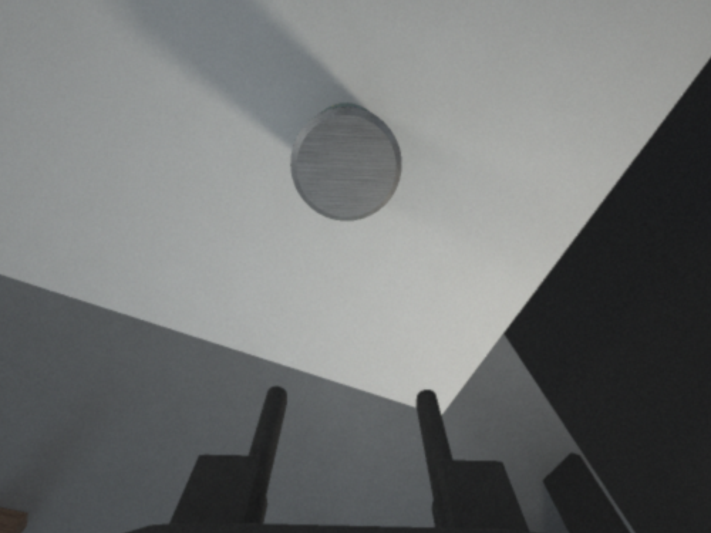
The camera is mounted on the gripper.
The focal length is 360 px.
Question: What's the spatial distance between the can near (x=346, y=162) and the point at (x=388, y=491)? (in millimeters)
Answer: 1818 millimeters.

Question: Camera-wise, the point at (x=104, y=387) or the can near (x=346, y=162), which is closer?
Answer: The can near (x=346, y=162).

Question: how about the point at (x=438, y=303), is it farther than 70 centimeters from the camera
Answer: No.

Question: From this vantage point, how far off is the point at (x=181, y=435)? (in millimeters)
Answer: 1463 millimeters.

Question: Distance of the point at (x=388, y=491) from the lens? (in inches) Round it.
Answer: 65 inches.

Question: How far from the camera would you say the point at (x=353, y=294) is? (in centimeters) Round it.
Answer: 39 centimeters.

